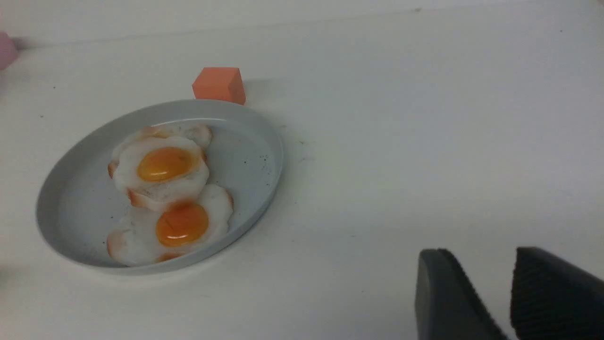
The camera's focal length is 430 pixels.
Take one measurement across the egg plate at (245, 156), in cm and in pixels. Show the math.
Real size ~ 18.2 cm
Opposite edges: (42, 236), (281, 141)
Size in pixels = sqrt((281 - 42)**2 + (236 - 141)**2) = 257 px
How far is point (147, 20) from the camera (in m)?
0.535
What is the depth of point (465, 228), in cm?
28.4
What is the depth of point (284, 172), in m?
0.341
